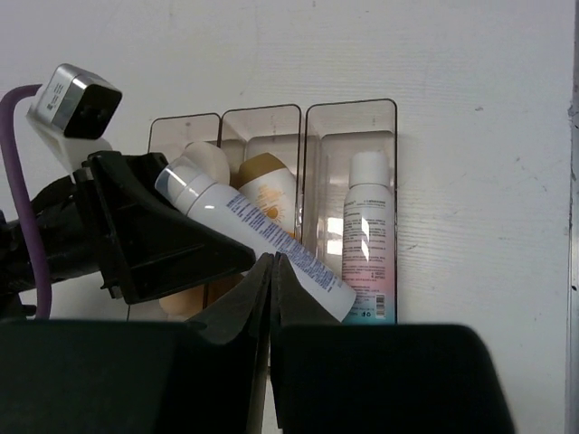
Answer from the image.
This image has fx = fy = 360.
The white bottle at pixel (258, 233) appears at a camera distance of 24.3cm.
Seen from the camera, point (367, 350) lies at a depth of 3.2cm.
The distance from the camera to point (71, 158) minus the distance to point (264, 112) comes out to -10.4cm.
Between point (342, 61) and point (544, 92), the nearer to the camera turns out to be point (544, 92).
